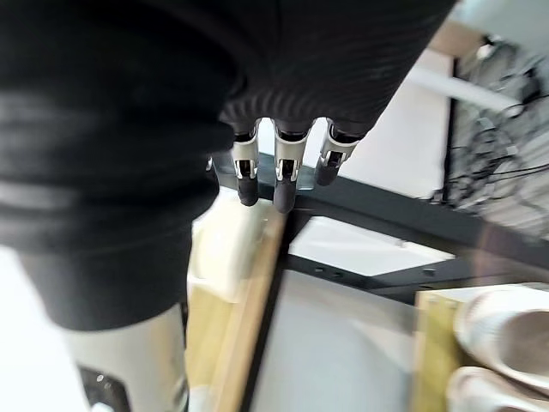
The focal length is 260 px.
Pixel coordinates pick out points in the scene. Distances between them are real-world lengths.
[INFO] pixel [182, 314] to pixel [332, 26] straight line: 74mm
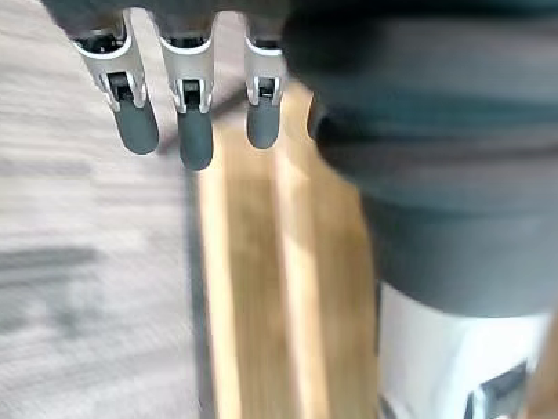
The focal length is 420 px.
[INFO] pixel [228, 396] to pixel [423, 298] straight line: 548mm
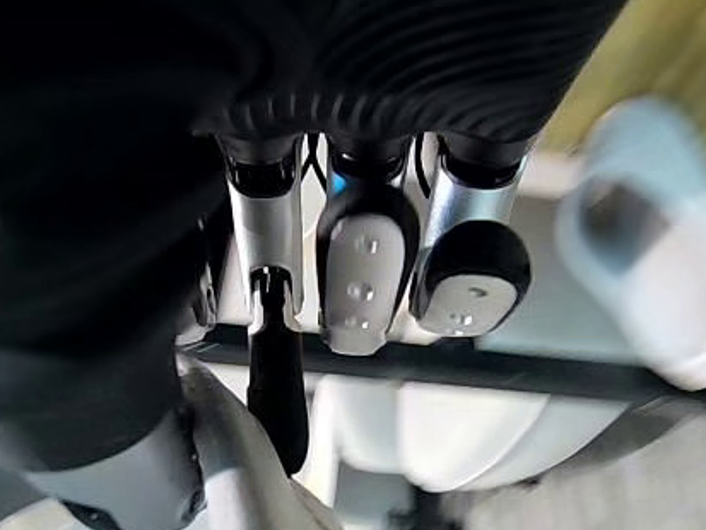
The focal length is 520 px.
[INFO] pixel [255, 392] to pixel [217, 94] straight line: 83mm
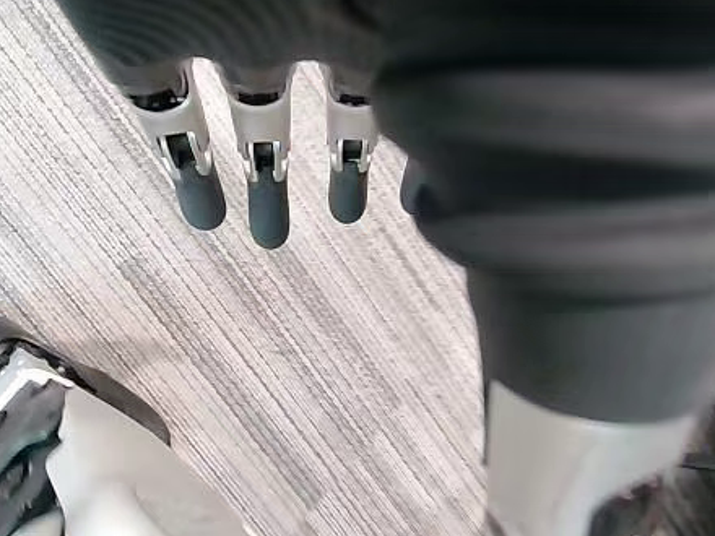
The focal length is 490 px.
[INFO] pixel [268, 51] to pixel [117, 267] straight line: 411mm
